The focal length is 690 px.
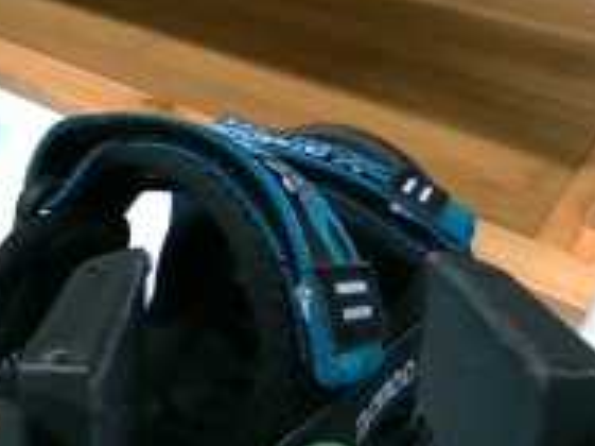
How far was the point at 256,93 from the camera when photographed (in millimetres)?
281

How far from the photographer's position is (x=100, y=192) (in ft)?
0.35

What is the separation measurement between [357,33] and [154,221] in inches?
5.66

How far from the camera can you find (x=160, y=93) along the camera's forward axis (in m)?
0.28

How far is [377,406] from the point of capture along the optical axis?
0.10 metres

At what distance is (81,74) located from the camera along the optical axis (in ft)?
0.93

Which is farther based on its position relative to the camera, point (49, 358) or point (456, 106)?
point (456, 106)

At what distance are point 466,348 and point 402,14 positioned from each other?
27.4 centimetres

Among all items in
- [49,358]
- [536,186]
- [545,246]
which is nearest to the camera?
[49,358]

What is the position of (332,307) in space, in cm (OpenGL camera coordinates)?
(0.5, -1.2, -10.1)

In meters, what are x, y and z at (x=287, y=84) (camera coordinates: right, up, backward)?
(-0.005, 0.056, -0.287)

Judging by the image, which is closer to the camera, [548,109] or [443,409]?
[443,409]

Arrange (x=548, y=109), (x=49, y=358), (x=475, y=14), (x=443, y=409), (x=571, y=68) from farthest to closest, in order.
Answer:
(x=475, y=14) > (x=571, y=68) > (x=548, y=109) > (x=443, y=409) > (x=49, y=358)

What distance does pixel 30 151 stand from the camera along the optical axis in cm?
25.9

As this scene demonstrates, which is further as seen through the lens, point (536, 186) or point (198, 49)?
point (198, 49)

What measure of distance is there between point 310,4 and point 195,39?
62mm

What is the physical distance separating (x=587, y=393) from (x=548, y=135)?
0.21 meters

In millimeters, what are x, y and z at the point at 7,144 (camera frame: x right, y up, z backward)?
(-114, 31, -262)

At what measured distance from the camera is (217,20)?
33.1 centimetres

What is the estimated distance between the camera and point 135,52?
1.006ft

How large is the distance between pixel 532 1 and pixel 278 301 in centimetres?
29.1

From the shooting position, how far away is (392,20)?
33.0cm

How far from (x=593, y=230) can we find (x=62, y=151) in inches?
6.63
